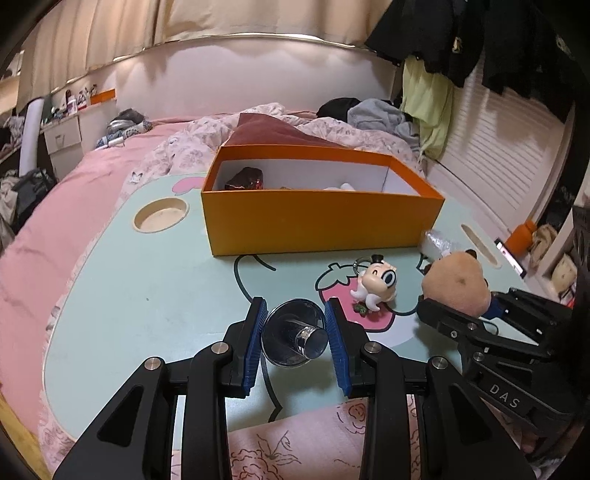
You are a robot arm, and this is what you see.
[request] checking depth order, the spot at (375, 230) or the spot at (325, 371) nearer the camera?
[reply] spot at (325, 371)
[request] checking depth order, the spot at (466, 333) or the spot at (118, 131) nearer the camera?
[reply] spot at (466, 333)
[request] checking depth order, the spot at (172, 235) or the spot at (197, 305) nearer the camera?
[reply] spot at (197, 305)
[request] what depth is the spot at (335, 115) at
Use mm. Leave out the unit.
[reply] 1112
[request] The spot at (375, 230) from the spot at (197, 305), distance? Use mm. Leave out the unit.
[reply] 174
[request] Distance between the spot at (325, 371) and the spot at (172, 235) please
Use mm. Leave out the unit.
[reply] 203
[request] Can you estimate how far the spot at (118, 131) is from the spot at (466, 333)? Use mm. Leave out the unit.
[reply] 1606
